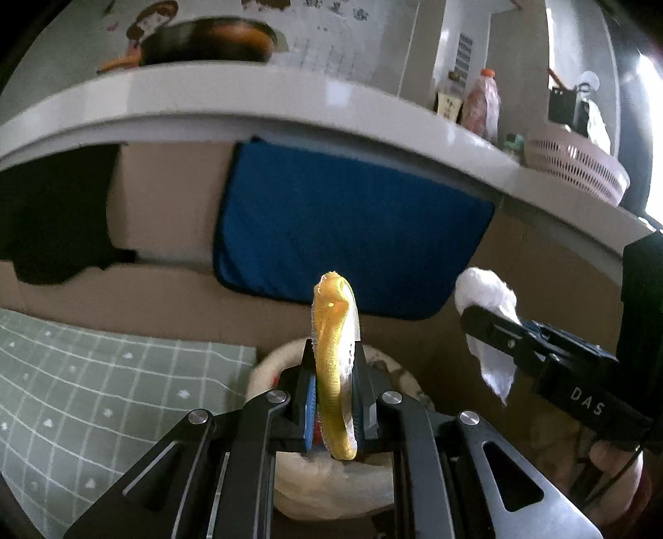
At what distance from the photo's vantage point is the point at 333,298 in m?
0.100

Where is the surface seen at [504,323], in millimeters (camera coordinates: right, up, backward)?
(97, -25, -120)

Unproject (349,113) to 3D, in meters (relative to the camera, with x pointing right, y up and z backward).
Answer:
(0.016, 0.160, -0.211)

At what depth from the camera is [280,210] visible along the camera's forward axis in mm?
265

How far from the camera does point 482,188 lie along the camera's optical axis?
323 mm

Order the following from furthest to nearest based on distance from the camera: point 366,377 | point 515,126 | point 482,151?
1. point 515,126
2. point 482,151
3. point 366,377

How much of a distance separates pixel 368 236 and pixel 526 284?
25.7 centimetres

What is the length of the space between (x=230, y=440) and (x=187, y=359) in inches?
11.59

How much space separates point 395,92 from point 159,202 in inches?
32.97

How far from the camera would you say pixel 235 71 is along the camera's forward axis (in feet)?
0.536

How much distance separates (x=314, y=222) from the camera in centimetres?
28.2

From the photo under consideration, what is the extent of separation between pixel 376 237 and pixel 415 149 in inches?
4.64

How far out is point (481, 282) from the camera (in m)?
0.136

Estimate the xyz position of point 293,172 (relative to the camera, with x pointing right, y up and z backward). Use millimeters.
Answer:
(-41, 111, -249)

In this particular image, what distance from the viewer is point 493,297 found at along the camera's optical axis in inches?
5.26

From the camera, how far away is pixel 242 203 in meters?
0.249

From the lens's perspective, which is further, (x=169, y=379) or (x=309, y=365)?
(x=169, y=379)

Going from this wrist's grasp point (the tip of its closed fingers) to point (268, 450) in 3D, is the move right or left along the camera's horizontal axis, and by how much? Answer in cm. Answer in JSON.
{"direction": "left", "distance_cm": 1.7}

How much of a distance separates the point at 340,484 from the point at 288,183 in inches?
11.90

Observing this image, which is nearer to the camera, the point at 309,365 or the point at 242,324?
the point at 309,365

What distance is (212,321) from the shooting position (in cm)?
32.4

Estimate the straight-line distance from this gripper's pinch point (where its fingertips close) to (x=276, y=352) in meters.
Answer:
0.212

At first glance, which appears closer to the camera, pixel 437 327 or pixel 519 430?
pixel 519 430

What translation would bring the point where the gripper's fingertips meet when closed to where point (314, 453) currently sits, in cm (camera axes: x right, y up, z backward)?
(-1.7, -13.9, -8.1)

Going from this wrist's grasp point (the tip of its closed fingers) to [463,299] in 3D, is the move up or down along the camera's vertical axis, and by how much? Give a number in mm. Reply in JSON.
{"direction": "up", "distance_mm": 22}

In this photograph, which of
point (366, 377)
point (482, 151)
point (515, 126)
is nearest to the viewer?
point (366, 377)
